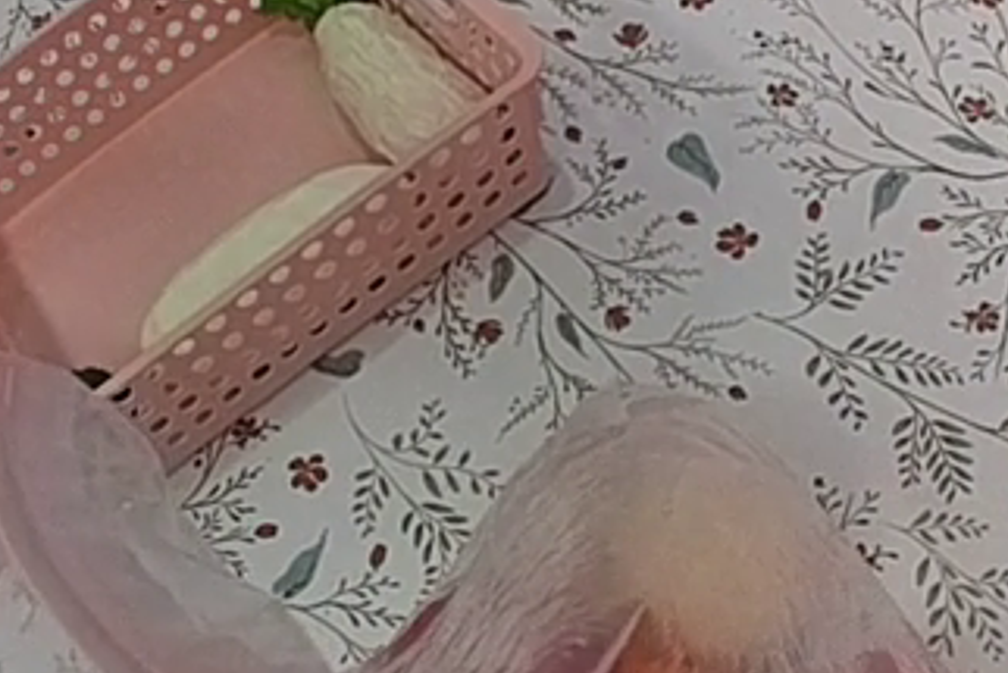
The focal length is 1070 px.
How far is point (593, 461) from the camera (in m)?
0.387
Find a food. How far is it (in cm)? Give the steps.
Position in the image: (173, 317)
Opposite edges: (143, 330), (354, 163)
Span in the image = sqrt((354 - 143)^2 + (330 - 163)^2) = 269 px
Actual span ≈ 11.0 cm
Depth = focal length * actual span / span in the image = 1070 * 11.0 / 269 = 43.8 cm
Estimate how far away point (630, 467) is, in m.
0.382
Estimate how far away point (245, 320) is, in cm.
39.6
